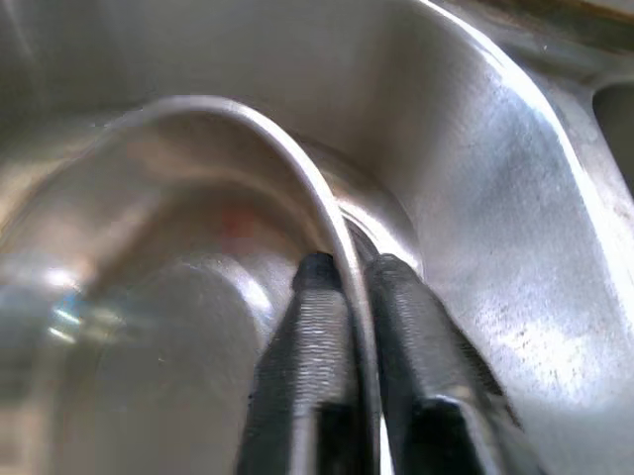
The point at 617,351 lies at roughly 6.6 in from the camera.
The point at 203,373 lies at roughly 5.2 in from the camera.
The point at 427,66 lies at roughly 12.6 in from the camera.
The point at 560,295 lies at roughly 8.0 in from the camera.
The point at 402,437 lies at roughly 2.4 in from the camera.
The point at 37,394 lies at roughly 6.3 in from the camera.
